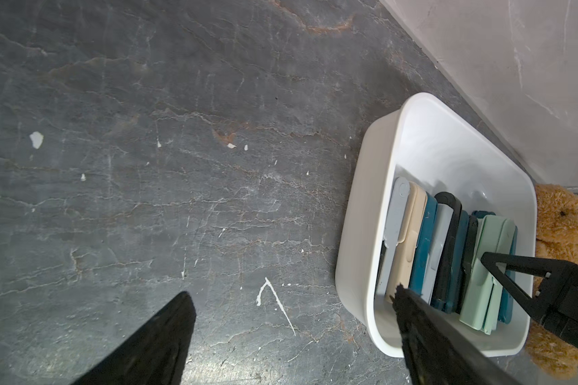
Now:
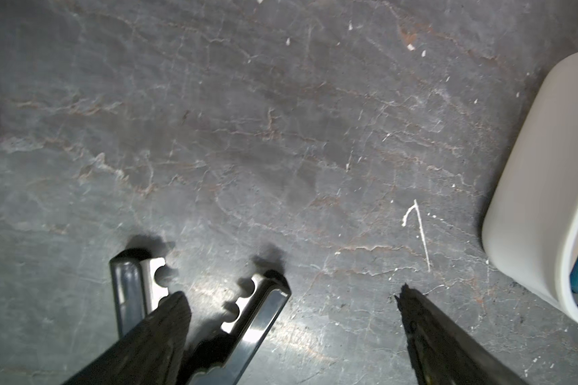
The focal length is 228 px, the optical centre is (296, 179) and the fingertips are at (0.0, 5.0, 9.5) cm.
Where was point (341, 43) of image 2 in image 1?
[150, 162]
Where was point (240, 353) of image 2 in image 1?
out of view
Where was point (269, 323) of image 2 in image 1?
out of view
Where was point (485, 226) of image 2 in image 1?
[335, 278]
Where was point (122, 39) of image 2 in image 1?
out of view
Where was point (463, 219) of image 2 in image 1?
[319, 275]
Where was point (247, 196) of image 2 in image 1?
[56, 349]
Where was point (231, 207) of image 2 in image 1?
[36, 369]
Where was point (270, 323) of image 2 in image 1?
out of view
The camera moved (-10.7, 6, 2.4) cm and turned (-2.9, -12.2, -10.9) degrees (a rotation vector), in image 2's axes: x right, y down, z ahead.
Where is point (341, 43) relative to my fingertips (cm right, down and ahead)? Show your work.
In image 1: (150, 162)
Lens distortion: small
Corrected for the turn = (150, 162) rotated by (2.9, 12.2, 10.9) degrees = (216, 132)
Shift in x = 216 - 341 = -125 px
Pixels from centre = 216 - 296 = -80 px
Depth = (focal length * move right - pixels from centre * move ahead) / shift = (228 * (-10.7) - (-80) * 2.4) / (-125) = (-2439.6 - (-192)) / (-125) = -2247.6 / (-125) = 18.0 cm
Right of the camera: about 3.5 cm
Down from the camera: about -10.0 cm
From the fingertips = (right, down, depth) - fingertips = (3.5, -10.0, 18.0) - (0.0, 5.0, 9.5) = (3.5, -15.0, 8.5) cm
Would the fingertips close on that exact spot? no
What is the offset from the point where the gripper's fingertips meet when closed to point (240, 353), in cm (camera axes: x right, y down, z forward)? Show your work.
In image 1: out of view, so can't triangulate
Depth: about 15.0 cm
Right of the camera: about -3.7 cm
Down from the camera: about 10.8 cm
From the fingertips = (right, down, depth) - fingertips = (-3.7, 10.8, 15.0) - (0.0, 5.0, 9.5) = (-3.7, 5.8, 5.5) cm
Would the fingertips close on that exact spot? no
